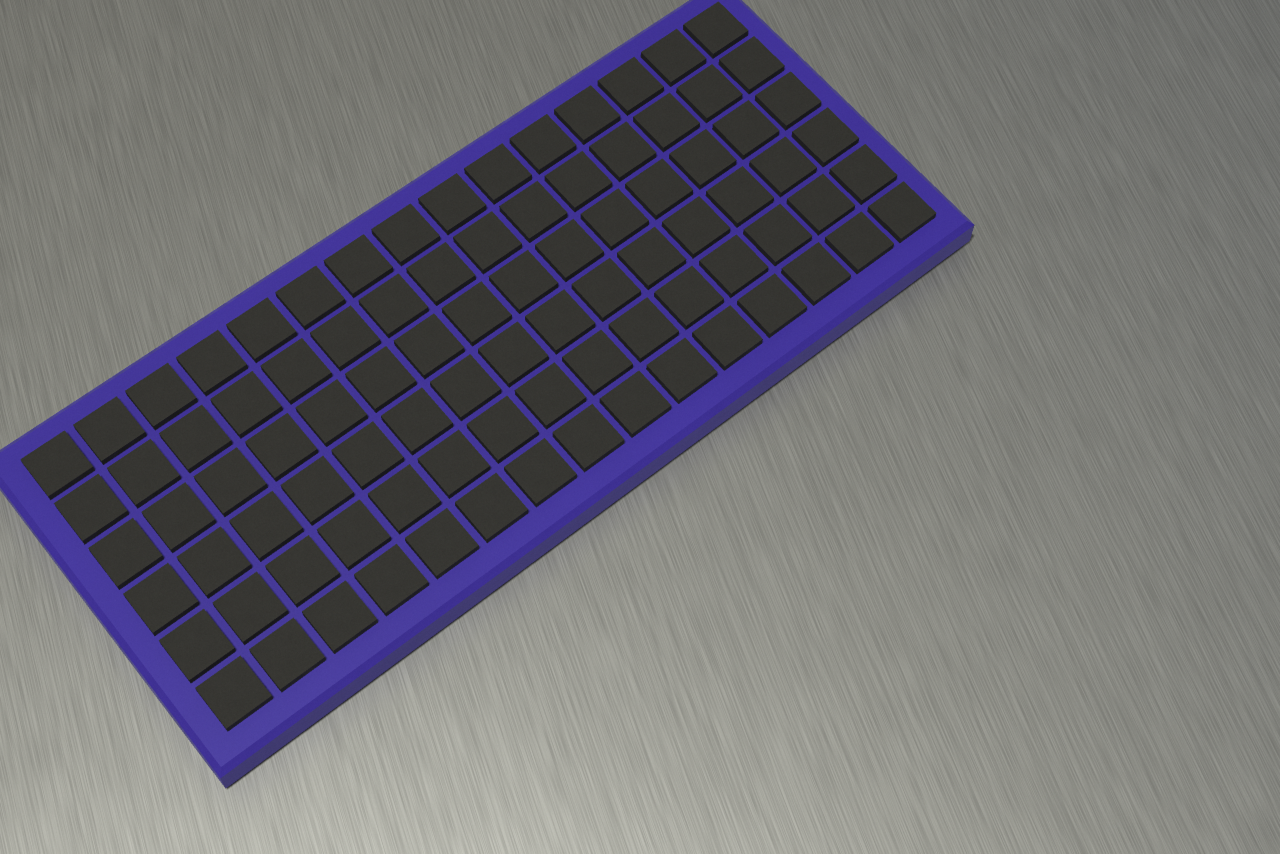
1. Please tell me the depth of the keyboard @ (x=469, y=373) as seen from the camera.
66.0 cm.
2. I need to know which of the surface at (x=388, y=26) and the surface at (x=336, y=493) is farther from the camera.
The surface at (x=388, y=26).
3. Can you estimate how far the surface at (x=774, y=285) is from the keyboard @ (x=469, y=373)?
10.3 cm.
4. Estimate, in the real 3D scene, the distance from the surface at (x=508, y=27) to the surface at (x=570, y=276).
11.5 cm.
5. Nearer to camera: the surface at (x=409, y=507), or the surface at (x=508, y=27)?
The surface at (x=409, y=507).
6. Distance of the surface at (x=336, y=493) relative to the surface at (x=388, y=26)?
19.1 cm.
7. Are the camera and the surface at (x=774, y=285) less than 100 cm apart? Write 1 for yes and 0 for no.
1
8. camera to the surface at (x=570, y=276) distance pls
67.8 cm.
